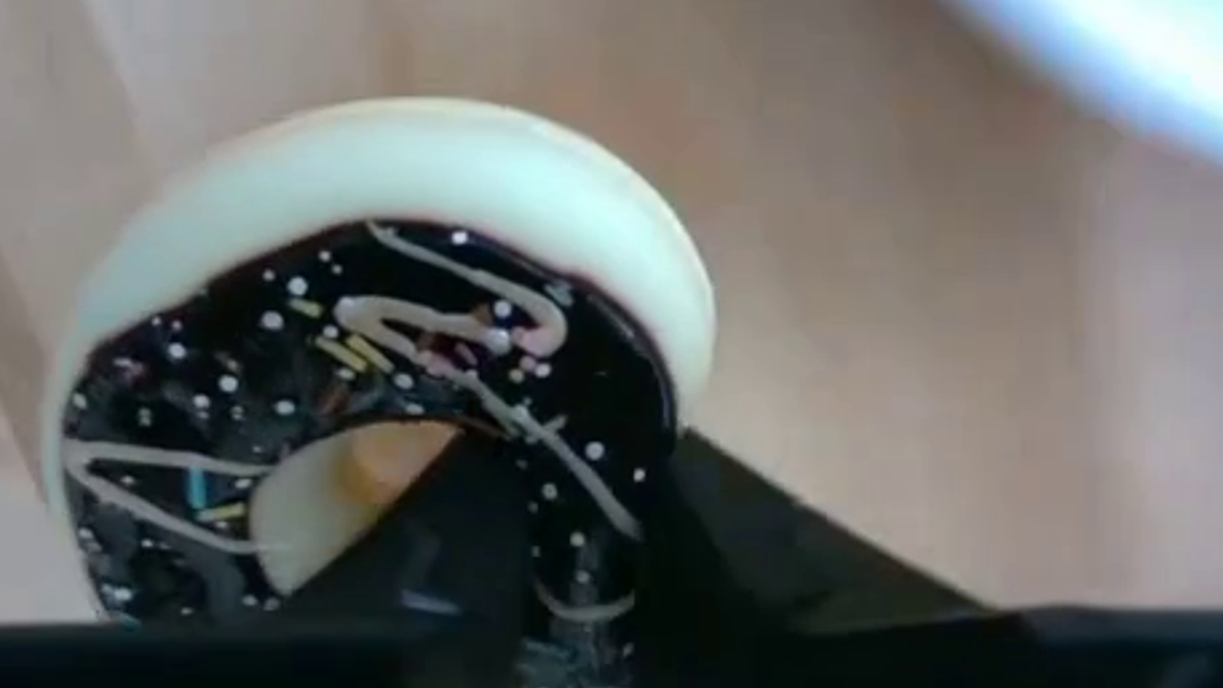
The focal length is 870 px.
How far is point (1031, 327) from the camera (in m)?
0.130
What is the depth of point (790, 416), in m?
0.139
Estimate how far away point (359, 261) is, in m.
0.082
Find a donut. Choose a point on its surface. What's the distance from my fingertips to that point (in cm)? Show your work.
Where the fingertips would meet: pixel (585, 442), depth ≈ 10.9 cm
Donut: pixel (413, 269), depth ≈ 8.2 cm
Ahead = object depth − fingertip depth = 8.2 − 10.9 = -2.7 cm
Right of the fingertips ≈ -1.9 cm
Down from the fingertips ≈ -2.1 cm
Total distance = √(ahead² + right² + down²) = √((-2.7)² + (-1.9)² + (-2.1)²) = 3.9 cm
